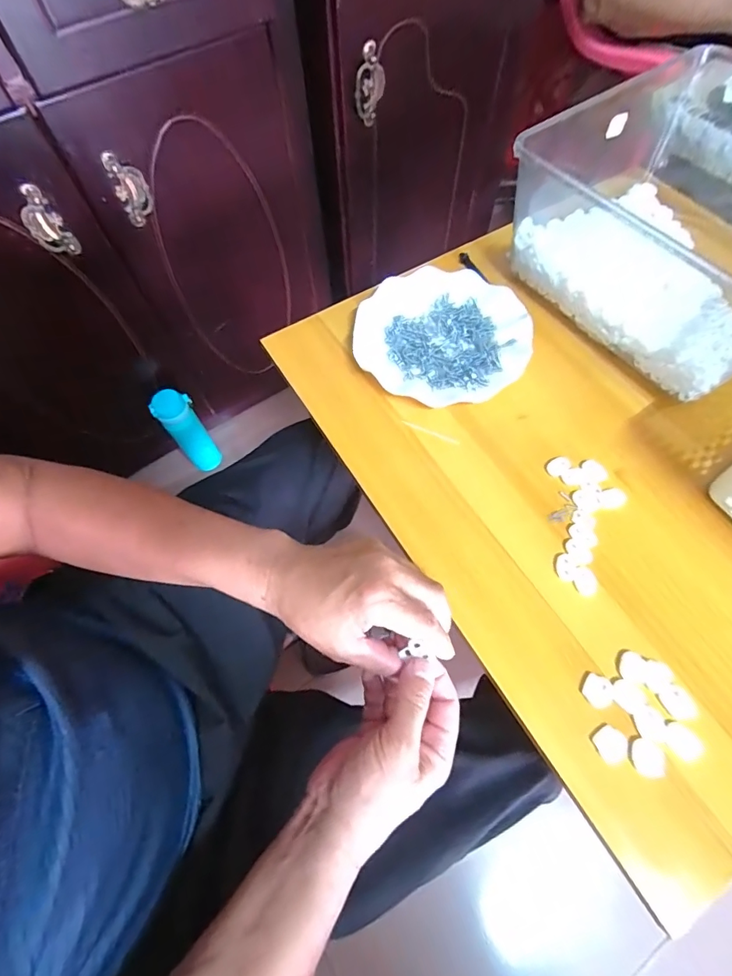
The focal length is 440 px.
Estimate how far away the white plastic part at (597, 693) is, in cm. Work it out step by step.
Edge pixels: (596, 674), (597, 709)
Real size ≈ 2.7 cm
Size in pixels = √((597 − 596)² + (709 − 674)²) = 35 px
Depth = focal length × real size ÷ size in pixels = 440 × 2.7 ÷ 35 = 33.9 cm
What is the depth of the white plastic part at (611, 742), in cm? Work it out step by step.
Edge pixels: (599, 726), (625, 761)
Real size ≈ 3.2 cm
Size in pixels = √((625 − 599)² + (761 − 726)²) = 44 px
Depth = focal length × real size ÷ size in pixels = 440 × 3.2 ÷ 44 = 32.0 cm
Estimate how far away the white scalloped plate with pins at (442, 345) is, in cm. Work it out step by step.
Edge pixels: (352, 336), (533, 336)
Real size ≈ 19.9 cm
Size in pixels = 533 − 352 = 181 px
Depth = focal length × real size ÷ size in pixels = 440 × 19.9 ÷ 181 = 48.4 cm
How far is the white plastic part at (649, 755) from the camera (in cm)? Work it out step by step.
Edge pixels: (647, 739), (647, 778)
Real size ≈ 2.8 cm
Size in pixels = 778 − 739 = 39 px
Depth = focal length × real size ÷ size in pixels = 440 × 2.8 ÷ 39 = 31.6 cm
